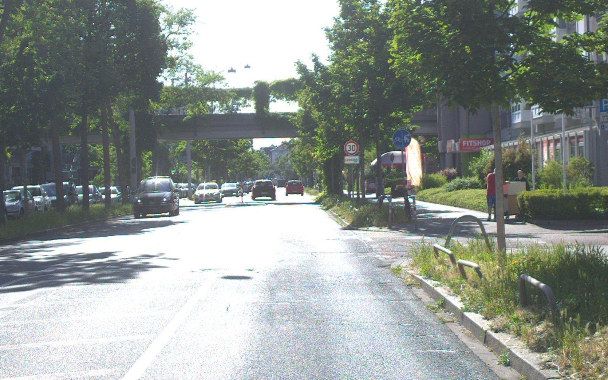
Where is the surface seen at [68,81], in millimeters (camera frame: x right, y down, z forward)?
(-8395, -3824, 44425)

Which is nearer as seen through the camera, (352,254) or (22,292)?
(22,292)

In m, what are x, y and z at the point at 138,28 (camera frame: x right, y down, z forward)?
(-7.38, -7.12, 55.55)

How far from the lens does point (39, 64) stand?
44603mm

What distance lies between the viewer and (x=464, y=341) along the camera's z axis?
38.8 feet

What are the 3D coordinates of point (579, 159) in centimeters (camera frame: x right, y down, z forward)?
(958, -104, 4340)

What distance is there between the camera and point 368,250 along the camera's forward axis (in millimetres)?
25159

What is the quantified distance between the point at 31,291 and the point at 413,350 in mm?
7693

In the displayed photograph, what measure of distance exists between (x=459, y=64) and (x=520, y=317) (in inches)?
208

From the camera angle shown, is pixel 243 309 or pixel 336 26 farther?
pixel 336 26

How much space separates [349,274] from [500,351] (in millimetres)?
8339

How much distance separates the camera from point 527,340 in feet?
35.6

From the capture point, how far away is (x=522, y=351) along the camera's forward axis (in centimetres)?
1036

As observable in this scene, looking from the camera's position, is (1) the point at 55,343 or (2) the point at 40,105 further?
(2) the point at 40,105

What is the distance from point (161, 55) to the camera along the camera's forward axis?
2199 inches

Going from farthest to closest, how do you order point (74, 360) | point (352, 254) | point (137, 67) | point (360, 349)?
point (137, 67) → point (352, 254) → point (360, 349) → point (74, 360)

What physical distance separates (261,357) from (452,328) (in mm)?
2671

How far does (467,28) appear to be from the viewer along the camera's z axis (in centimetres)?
1559

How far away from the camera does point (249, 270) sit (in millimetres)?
20421

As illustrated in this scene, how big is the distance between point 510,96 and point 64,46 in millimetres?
37317

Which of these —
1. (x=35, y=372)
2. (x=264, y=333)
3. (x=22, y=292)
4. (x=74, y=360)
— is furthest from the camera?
(x=22, y=292)

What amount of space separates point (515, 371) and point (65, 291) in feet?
27.8

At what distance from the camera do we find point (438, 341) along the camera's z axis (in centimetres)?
1182
